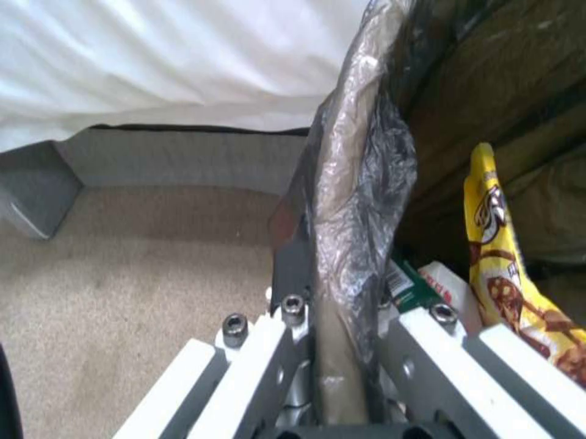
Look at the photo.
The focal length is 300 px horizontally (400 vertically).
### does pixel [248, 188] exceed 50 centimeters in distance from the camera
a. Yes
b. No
a

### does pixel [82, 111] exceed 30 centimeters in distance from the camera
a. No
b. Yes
b

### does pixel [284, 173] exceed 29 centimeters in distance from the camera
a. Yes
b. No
a

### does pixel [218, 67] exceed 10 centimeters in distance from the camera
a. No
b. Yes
b

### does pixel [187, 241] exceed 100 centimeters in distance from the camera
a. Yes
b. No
b

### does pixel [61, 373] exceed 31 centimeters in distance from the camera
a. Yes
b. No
a

